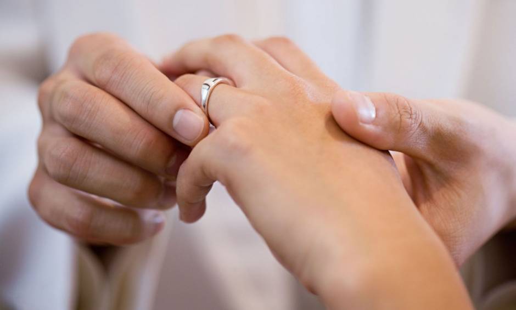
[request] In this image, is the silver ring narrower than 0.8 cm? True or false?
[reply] false
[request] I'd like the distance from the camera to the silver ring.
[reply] 33.6 cm or so.
